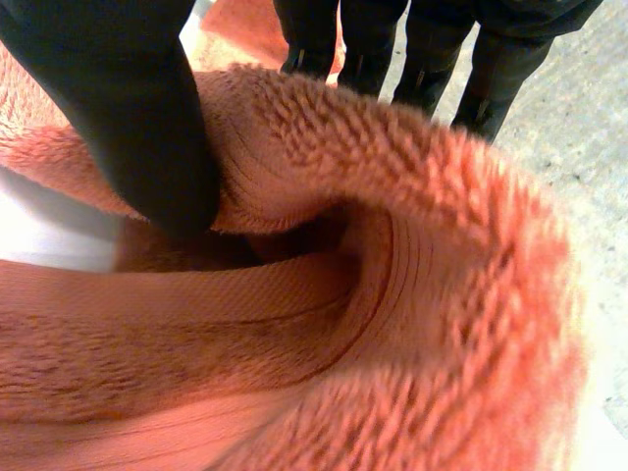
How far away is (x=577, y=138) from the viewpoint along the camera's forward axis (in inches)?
20.70

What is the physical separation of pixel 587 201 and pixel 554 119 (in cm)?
12.4

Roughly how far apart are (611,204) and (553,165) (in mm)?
87

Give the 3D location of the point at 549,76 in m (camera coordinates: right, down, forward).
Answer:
(0.339, -0.222, 0.543)

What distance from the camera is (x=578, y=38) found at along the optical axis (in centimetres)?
52.3

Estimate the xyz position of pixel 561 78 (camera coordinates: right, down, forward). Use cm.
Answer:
(35.1, -21.6, 53.5)

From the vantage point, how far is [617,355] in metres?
0.508

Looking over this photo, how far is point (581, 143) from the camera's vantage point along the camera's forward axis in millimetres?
523

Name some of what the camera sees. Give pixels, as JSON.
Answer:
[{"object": "orange towel", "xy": [392, 293]}]

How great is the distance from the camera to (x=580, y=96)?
523mm

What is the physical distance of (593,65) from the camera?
514 mm

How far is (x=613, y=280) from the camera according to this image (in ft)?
1.665

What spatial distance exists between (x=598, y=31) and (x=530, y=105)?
0.114m

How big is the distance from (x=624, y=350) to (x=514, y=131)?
0.331 meters

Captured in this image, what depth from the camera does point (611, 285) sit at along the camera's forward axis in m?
0.508
